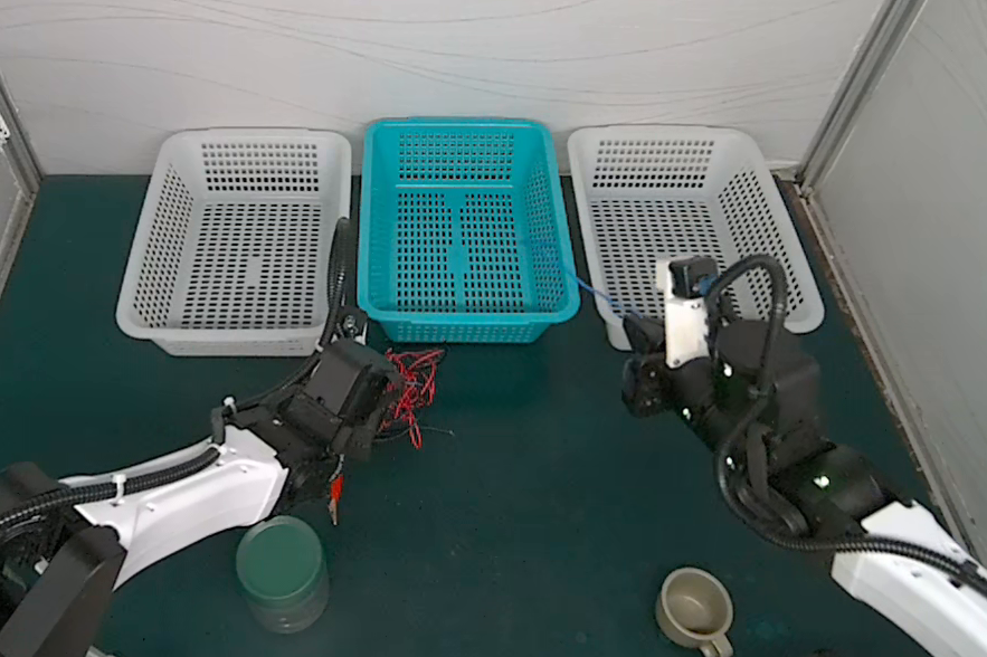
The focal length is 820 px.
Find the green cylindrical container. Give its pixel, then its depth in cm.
(283, 580), 75.2 cm
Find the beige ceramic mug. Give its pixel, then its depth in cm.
(695, 606), 84.1 cm
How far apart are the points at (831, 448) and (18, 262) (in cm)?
101.0
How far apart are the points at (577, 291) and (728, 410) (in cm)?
38.1
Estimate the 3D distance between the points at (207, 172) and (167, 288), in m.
0.20
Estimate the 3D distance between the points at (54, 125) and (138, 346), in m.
0.39
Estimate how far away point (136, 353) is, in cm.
103.4
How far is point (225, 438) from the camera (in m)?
0.62
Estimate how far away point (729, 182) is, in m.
1.18
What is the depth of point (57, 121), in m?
1.20
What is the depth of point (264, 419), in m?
0.67
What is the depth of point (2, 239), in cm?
119.5
